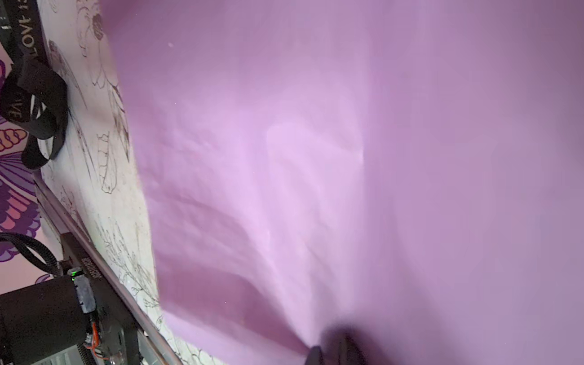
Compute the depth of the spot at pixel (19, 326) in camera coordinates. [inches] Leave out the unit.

10.9

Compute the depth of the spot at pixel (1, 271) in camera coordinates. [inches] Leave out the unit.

21.6

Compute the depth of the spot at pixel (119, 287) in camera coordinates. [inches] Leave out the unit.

11.0

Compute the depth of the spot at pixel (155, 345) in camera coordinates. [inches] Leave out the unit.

9.3

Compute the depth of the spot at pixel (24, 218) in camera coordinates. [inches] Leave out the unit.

21.7

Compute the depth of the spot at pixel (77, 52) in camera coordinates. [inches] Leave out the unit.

10.3

